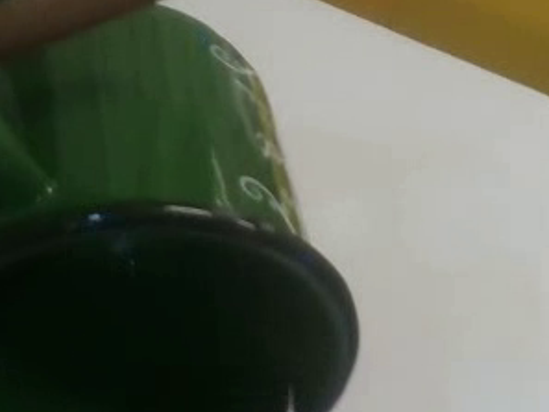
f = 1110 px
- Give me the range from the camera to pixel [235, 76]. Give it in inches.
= 9.3
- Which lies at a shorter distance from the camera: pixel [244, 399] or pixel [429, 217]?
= pixel [244, 399]
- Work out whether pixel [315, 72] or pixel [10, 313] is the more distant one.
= pixel [315, 72]
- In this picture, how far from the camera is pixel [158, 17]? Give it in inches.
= 9.3
